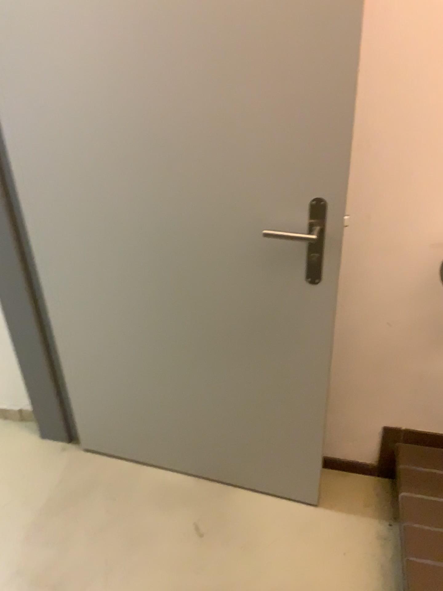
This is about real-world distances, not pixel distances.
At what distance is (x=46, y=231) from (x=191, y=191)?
0.51 m

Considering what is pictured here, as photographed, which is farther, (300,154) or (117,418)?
(117,418)

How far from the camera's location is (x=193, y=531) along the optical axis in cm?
162

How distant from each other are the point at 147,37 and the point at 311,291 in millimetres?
721

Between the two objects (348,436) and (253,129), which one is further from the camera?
(348,436)

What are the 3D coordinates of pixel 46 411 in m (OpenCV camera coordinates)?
(-0.67, 0.47, 1.91)

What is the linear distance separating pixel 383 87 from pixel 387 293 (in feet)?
1.85

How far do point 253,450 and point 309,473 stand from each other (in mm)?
204

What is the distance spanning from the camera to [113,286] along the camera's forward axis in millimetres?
1505

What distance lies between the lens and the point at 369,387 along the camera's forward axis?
1.62 m

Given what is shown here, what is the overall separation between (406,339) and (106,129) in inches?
41.3

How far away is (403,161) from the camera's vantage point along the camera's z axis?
4.08 feet

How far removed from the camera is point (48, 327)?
1.70 meters

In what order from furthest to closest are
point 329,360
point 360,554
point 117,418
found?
point 117,418, point 360,554, point 329,360

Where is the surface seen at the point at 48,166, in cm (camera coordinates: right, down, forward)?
(-48, -34, 137)

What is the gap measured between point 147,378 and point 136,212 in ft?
1.94

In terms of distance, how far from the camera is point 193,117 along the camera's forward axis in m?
1.16

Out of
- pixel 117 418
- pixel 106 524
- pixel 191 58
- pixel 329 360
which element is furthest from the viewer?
pixel 117 418

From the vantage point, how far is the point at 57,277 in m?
1.58

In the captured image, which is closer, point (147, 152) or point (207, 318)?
point (147, 152)

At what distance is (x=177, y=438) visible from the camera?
1.75m

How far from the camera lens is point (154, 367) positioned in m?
1.61

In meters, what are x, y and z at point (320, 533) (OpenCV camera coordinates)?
(0.32, 0.79, 1.60)
